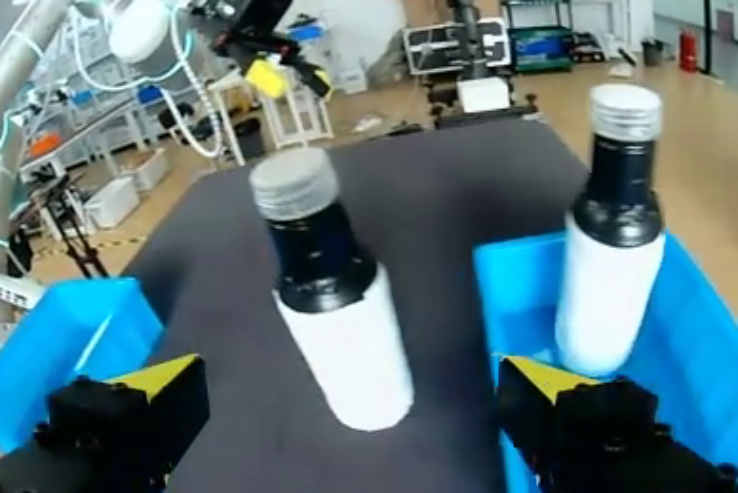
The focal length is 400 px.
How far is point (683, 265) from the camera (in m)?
0.23
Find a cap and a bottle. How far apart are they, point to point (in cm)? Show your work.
Cap: at (297, 185), depth ~ 17.7 cm
Bottle: at (613, 223), depth ~ 19.2 cm
Gap across the image ~ 16.6 cm
Depth gap = 19.2 - 17.7 = 1.5 cm
Total distance = sqrt(gap across the image**2 + depth gap**2) = sqrt(16.6**2 + 1.5**2) = 16.7 cm
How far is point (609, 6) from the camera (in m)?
3.43
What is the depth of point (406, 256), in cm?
43.2
